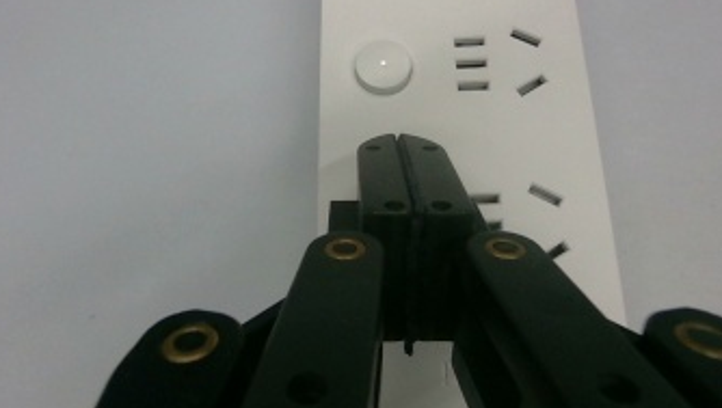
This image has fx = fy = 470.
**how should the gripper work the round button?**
press straight down gently with closed fingertips

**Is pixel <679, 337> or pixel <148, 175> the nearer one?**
pixel <679, 337>

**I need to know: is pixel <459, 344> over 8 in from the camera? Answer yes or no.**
no

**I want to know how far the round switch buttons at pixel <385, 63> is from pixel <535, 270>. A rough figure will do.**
3 in

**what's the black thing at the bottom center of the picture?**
the robot's gripper

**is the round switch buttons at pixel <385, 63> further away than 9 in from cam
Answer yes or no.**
no

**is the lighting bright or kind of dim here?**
it's kind of dim, with a dull grayish look.

